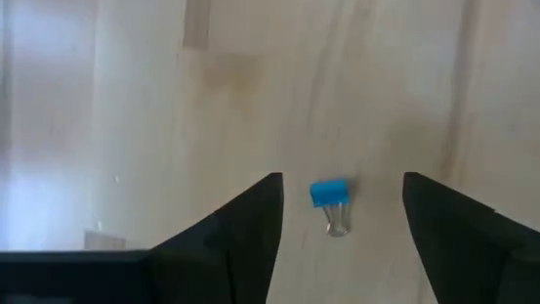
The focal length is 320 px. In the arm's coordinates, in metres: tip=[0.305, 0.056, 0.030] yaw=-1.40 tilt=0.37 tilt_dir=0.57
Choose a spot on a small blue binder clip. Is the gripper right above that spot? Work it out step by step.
Small blue binder clip: pixel (331, 194)
Spot straight below the gripper: (348, 175)
Error right in the image ≈ -0.006 m
Error up in the image ≈ -0.008 m
Image right, in the arm's axes = (cos(yaw), sin(yaw)) = (cos(-1.40), sin(-1.40)) = (0.170, -0.985)
Image up, in the arm's axes = (-sin(yaw), cos(yaw)) = (0.985, 0.170)
Move = error right × image right + error up × image up = -0.006 × (0.170, -0.985) + (-0.008) × (0.985, 0.170) = (-0.009, 0.005) m
Target = tip + move = (0.305, 0.056) + (-0.009, 0.005) = (0.296, 0.061) m
Distance to move = √((-0.009)² + 0.005²) = 0.010 m
Lined up (within 0.02 m)? 0.010 < 0.02, so yes
